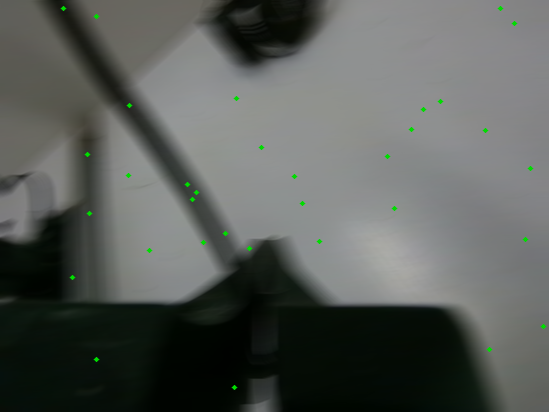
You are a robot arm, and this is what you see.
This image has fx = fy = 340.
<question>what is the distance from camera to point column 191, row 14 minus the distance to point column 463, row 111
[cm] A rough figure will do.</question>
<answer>30</answer>
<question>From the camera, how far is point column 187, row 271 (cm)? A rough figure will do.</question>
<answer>30</answer>
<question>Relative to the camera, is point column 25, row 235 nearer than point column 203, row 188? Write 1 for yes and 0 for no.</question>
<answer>0</answer>
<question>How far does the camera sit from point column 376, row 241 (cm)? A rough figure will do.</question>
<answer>23</answer>
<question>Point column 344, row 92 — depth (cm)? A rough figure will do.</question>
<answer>31</answer>
